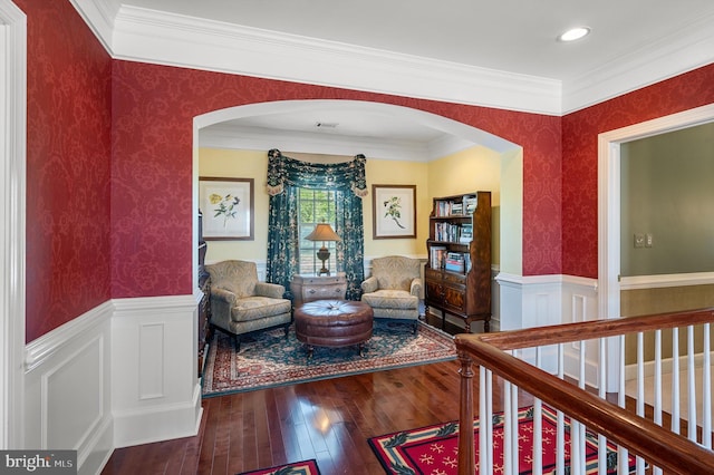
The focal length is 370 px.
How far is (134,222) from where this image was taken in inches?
91.4

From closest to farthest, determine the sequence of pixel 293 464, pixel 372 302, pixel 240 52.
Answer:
1. pixel 293 464
2. pixel 240 52
3. pixel 372 302

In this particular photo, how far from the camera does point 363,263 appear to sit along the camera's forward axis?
5.54 metres

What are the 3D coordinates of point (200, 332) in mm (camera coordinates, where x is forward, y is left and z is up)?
(3199, 1367, -832)

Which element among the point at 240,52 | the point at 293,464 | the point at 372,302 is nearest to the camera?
the point at 293,464

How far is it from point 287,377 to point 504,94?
124 inches

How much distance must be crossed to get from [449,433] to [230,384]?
184 centimetres

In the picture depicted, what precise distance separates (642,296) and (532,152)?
1554mm

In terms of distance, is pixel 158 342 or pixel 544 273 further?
pixel 544 273

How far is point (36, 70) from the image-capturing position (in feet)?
4.75

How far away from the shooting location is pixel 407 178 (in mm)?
5879

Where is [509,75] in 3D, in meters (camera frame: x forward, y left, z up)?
(3.16, -1.31, 1.40)

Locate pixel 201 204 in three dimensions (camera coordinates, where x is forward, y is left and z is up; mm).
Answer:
(4848, 2056, 435)

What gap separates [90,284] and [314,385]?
1.84m

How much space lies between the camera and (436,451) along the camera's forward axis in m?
2.20

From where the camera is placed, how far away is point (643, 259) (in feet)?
10.3

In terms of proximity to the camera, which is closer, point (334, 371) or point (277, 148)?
point (334, 371)

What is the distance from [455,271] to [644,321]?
10.2ft

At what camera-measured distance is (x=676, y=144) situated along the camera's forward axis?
3.26 metres

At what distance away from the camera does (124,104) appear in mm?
2305

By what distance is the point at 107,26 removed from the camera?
2.18 metres

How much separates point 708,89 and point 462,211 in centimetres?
258

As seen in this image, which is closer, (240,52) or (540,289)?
(240,52)
